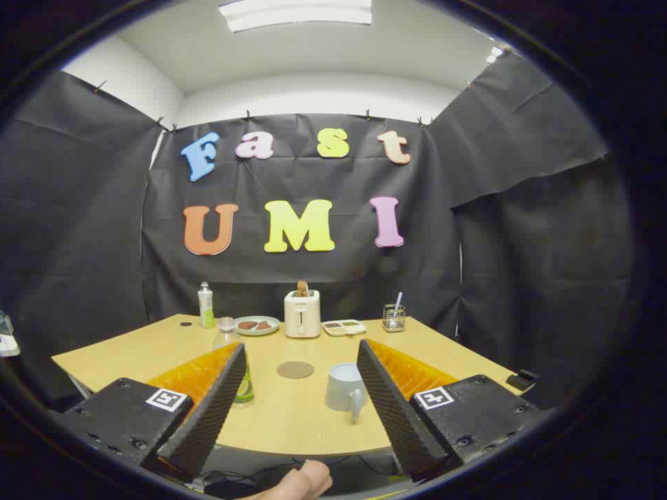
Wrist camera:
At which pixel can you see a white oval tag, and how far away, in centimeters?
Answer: not in the image
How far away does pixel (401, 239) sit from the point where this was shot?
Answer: approximately 115.3 centimeters
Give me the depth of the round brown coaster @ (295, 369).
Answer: approximately 48.7 centimeters
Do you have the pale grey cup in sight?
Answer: yes
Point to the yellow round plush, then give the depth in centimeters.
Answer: no yellow round plush visible
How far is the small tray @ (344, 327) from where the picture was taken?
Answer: approximately 83.8 centimeters
